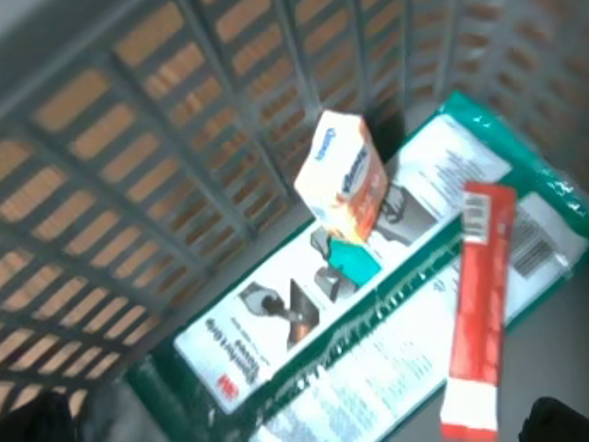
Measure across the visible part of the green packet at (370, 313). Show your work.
Physical size ≈ 12.9 cm
Endpoints: (300, 231), (435, 390)
Apparent size = √((435 − 300)² + (390 − 231)²) = 209 px
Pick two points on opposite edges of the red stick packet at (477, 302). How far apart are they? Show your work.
Physical size ≈ 15.5 cm
Endpoints: (467, 440), (487, 185)
Apparent size = √((487 − 467)² + (440 − 185)²) = 256 px
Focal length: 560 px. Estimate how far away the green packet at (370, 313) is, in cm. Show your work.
Depth = focal length × physical size / apparent size = 560 × 12.9 / 209 = 34.6 cm
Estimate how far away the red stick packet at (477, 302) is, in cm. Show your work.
Depth = focal length × physical size / apparent size = 560 × 15.5 / 256 = 33.9 cm
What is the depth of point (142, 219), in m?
0.267
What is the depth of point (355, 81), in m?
0.316
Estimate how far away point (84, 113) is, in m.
0.199
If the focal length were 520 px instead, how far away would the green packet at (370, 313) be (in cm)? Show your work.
Depth = focal length × physical size / apparent size = 520 × 12.9 / 209 = 32.1 cm
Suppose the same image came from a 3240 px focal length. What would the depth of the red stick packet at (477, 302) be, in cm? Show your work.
Depth = focal length × physical size / apparent size = 3240 × 15.5 / 256 = 196.2 cm
